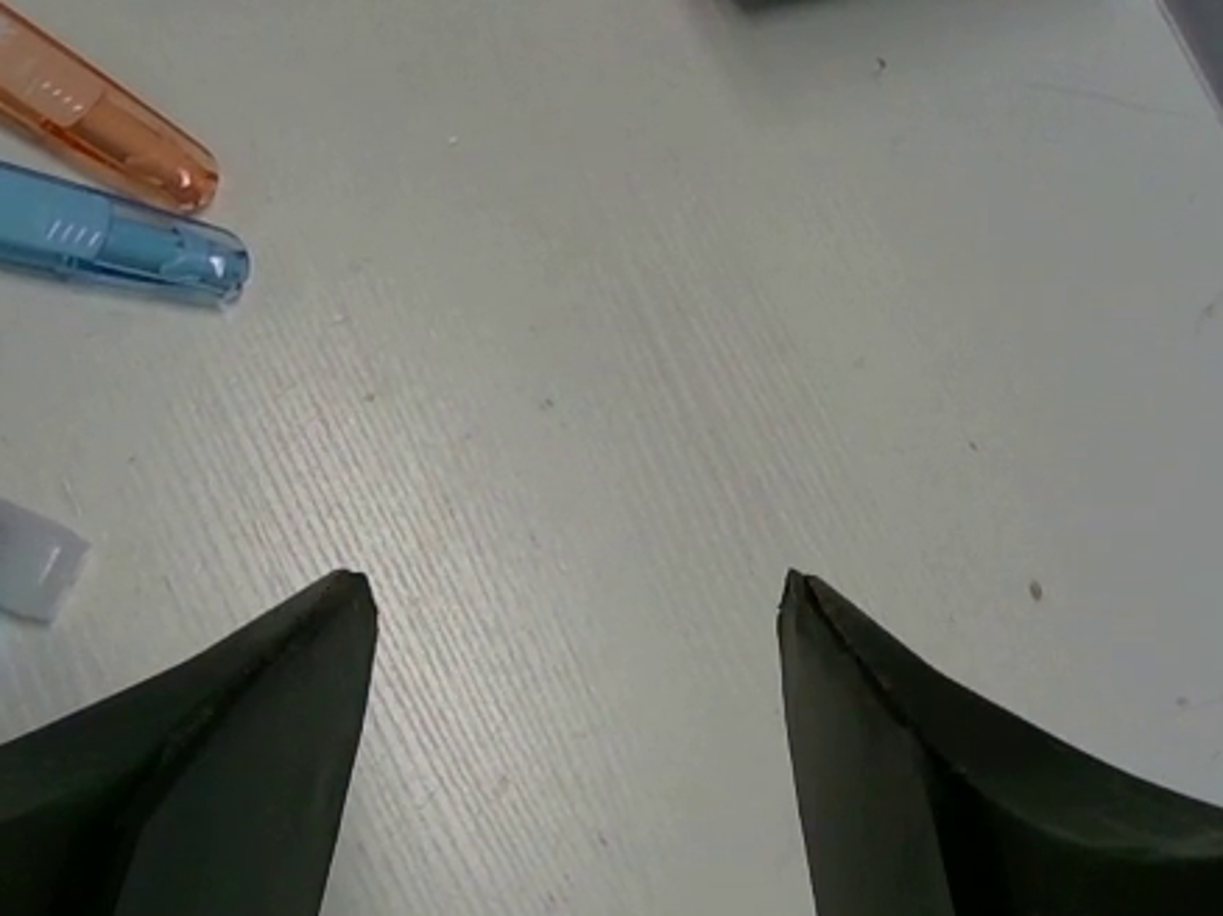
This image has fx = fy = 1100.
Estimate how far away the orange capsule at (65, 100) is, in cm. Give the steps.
Physical size ≈ 2.4 cm
Opposite edges: (42, 139), (88, 65)
Size in the image = √((88 - 42)² + (139 - 65)²) = 87 px
Depth = focal length × physical size / size in the image = 1100 × 2.4 / 87 = 30.3 cm
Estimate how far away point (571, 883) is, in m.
0.304
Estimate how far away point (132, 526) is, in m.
0.285
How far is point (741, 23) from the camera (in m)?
0.401
